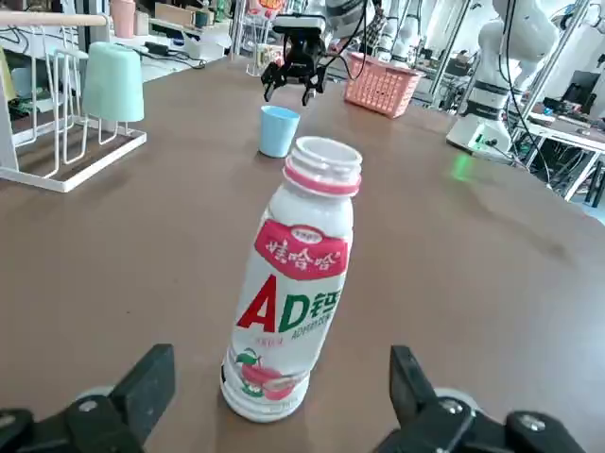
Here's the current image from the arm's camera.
> How long is a straight line from the fingertips to the red label at pixel (299, 250)? Use centimetres.
~5.4 centimeters
